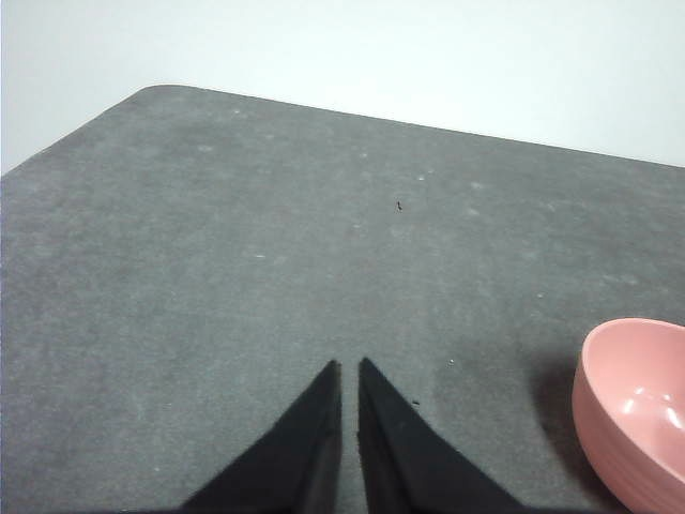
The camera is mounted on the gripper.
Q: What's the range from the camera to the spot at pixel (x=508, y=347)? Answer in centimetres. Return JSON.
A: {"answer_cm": 32.3}
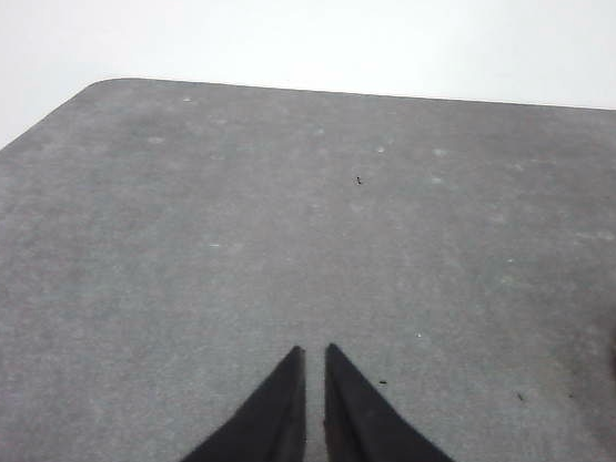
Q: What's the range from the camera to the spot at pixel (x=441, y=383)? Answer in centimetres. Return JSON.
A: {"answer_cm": 27.0}
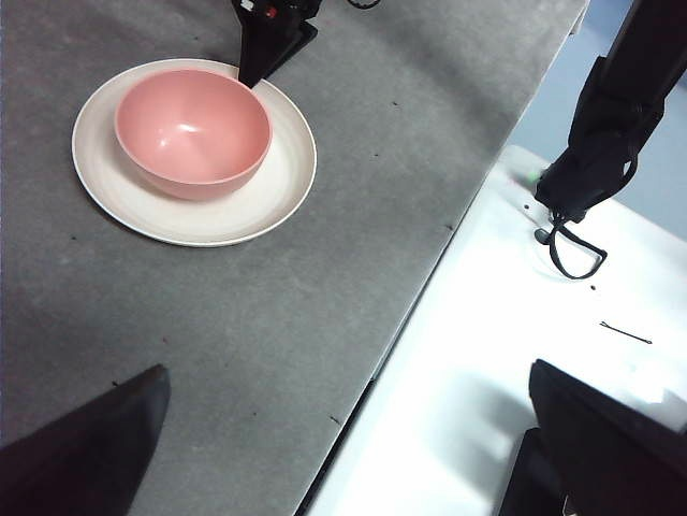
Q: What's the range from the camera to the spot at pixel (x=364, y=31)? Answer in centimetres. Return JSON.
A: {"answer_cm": 58.4}
